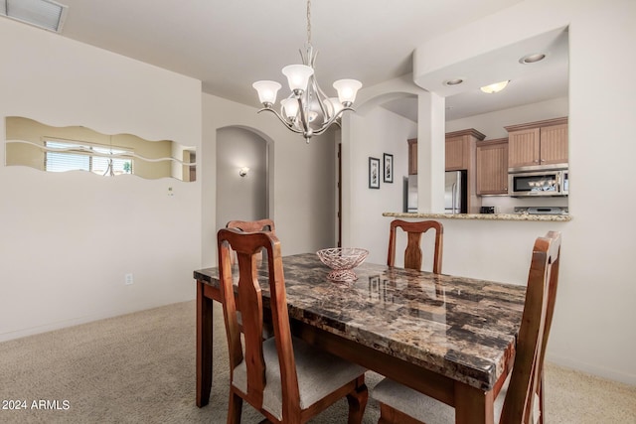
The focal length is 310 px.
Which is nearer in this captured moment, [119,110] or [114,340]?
[114,340]

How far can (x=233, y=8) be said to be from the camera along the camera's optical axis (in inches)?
92.7

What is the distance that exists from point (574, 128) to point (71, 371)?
147 inches

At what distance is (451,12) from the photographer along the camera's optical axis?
94.6 inches

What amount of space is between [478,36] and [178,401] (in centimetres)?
335

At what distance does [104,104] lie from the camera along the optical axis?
3.01 meters

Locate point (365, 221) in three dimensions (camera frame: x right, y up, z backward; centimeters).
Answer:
(68, -14, -448)

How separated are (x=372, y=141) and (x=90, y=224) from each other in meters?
3.59

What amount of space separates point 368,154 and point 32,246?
3848 millimetres

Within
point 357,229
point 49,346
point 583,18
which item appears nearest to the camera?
point 583,18

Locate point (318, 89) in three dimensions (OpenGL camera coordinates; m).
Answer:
(0.00, 0.96, -2.45)

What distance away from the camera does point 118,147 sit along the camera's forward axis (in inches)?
122

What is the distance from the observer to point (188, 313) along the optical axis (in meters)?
3.21

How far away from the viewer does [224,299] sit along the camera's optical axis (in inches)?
50.4

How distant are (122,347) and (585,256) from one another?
11.2ft

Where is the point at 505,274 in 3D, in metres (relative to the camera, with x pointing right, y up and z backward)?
(1.46, -0.49, -2.42)

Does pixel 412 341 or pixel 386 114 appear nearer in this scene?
pixel 412 341

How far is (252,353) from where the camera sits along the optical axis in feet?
3.89

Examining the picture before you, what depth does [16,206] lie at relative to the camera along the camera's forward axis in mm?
2572

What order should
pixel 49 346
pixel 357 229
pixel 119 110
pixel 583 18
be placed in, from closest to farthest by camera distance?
pixel 583 18 → pixel 49 346 → pixel 119 110 → pixel 357 229

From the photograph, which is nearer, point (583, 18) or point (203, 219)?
point (583, 18)

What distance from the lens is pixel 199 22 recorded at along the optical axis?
8.32 feet

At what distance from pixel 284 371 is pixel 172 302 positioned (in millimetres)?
2923
